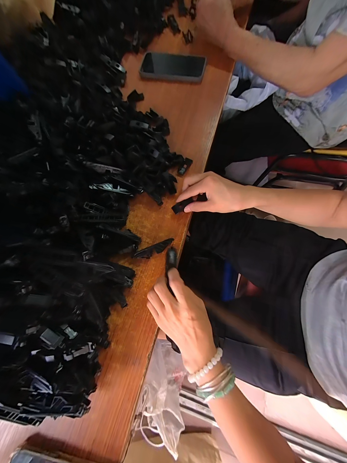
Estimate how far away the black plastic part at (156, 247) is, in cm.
30.6
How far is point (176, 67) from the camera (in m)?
0.416
